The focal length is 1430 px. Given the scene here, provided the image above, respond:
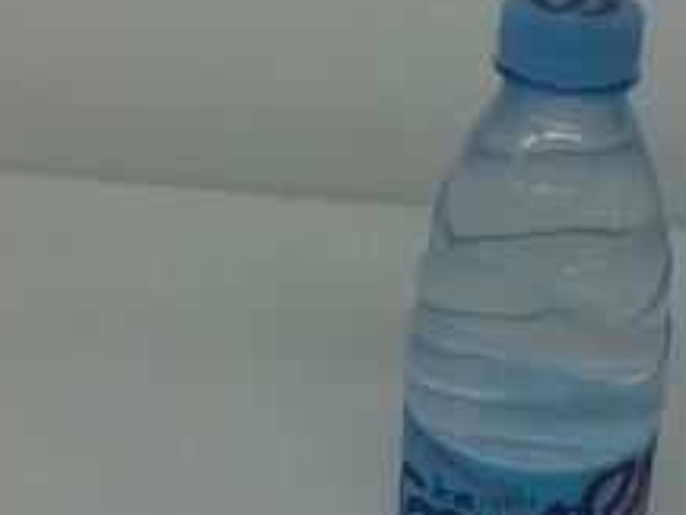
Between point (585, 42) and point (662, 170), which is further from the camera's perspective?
point (662, 170)

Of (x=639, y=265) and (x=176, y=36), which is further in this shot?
(x=176, y=36)

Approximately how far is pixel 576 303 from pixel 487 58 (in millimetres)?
306

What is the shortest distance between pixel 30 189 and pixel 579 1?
0.36 meters

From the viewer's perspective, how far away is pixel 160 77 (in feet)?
2.08

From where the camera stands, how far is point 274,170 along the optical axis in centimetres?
64.8

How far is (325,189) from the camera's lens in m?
0.65

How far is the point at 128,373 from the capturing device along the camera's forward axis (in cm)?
48.7

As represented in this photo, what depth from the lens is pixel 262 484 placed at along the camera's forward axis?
43.5cm

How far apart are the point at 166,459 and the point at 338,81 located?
234 millimetres

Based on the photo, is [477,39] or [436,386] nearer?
[436,386]

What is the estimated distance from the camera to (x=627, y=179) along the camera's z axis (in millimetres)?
318

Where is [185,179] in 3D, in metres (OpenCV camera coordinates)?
(-0.070, -0.035, 0.655)

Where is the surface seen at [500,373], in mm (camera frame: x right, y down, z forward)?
(37, 27, 332)

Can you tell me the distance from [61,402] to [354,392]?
9.5cm

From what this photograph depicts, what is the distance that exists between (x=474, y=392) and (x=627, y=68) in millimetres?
85

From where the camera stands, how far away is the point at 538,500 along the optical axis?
33.7cm

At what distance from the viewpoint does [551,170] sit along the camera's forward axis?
312mm

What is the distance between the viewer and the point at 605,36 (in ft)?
0.97

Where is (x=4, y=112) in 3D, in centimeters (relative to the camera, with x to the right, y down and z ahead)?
(-14.8, -6.3, 64.9)

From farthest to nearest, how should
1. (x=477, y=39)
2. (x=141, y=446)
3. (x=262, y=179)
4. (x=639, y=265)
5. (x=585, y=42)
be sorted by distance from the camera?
(x=262, y=179)
(x=477, y=39)
(x=141, y=446)
(x=639, y=265)
(x=585, y=42)

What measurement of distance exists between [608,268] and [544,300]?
0.02 metres

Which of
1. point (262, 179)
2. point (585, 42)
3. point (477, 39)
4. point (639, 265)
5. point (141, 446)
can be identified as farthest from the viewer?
point (262, 179)
